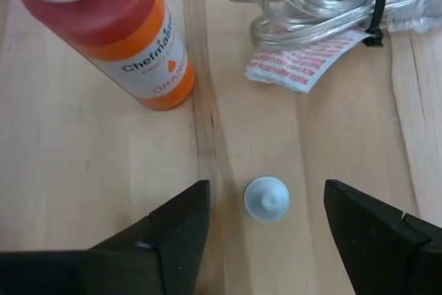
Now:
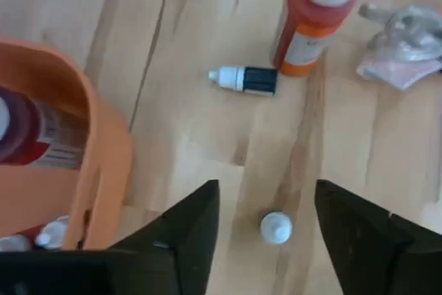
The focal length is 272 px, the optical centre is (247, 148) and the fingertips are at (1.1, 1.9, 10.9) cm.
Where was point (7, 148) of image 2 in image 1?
out of view
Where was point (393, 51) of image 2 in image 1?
[280, 37]
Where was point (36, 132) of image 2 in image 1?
out of view
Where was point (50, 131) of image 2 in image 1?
out of view
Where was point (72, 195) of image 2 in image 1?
out of view
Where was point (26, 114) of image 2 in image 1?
out of view
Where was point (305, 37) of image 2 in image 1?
[115, 62]
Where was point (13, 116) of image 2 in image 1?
out of view
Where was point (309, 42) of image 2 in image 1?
[125, 68]
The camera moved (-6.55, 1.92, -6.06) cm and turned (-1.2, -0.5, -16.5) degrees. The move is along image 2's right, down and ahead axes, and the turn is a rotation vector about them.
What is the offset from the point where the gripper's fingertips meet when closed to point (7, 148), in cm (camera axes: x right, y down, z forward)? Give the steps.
In image 1: out of view, so can't triangulate
Depth ≈ 11.2 cm
Right of the camera = (x - centre x) * depth / focal length = (7 - 247) * 11.2 / 272 = -9.9 cm
Down from the camera = (y - centre y) * depth / focal length = (148 - 148) * 11.2 / 272 = 0.0 cm
From the fingertips = (right, down, depth) - fingertips = (-9.9, 0.0, 11.2) - (1.1, 1.9, 10.9) = (-11.0, -1.9, 0.3) cm
Between the fingers? no
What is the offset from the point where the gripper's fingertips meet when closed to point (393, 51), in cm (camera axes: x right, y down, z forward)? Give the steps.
In image 1: (280, 37)
Lens distortion: small
With the camera's turn undone = (280, 37) rotated by (1.2, 0.5, 16.5) degrees = (314, 45)
Disparity in x = 314 - 393 = -79 px
Pixels from centre = 314 - 247 = 67 px
Depth = (focal length * move right - pixels from centre * move ahead) / disparity = (272 * (-6.55) - 67 * (-6.06)) / (-79) = (-1781.6 - (-406.02)) / (-79) = -1375.58 / (-79) = 17.4 cm
Right of the camera ≈ 9.5 cm
Down from the camera ≈ -6.3 cm
From the fingertips = (right, down, depth) - fingertips = (9.5, -6.3, 17.4) - (1.1, 1.9, 10.9) = (8.4, -8.2, 6.5) cm
Between the fingers? no
